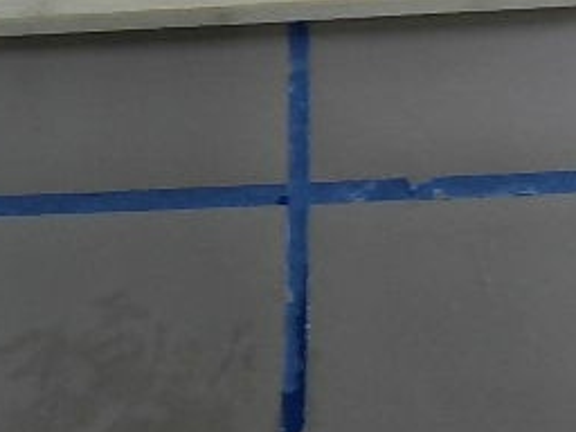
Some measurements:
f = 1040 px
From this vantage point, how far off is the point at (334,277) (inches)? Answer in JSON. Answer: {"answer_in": 17.4}
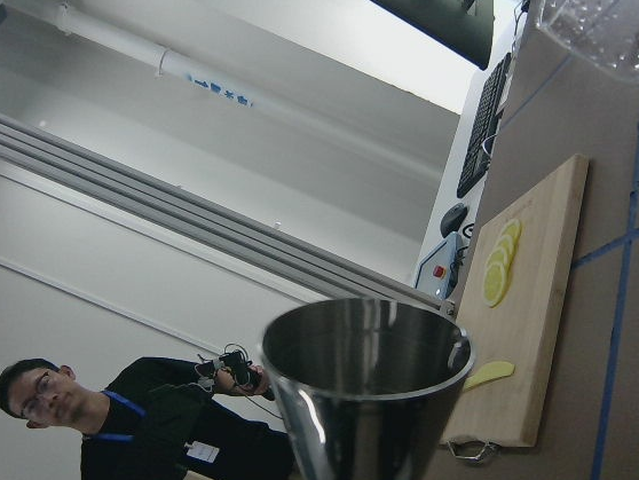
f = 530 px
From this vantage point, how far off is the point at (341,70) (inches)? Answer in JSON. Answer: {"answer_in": 102.6}
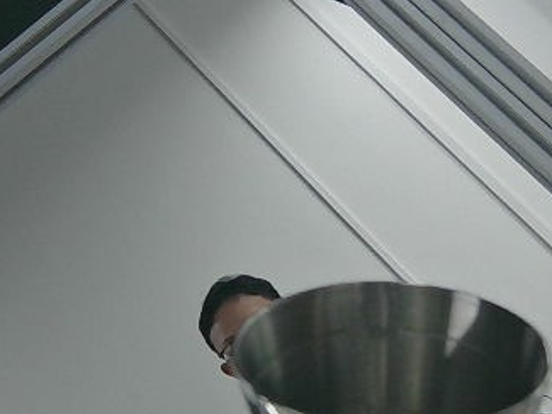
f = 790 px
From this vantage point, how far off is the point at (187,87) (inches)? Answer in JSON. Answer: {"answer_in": 109.4}
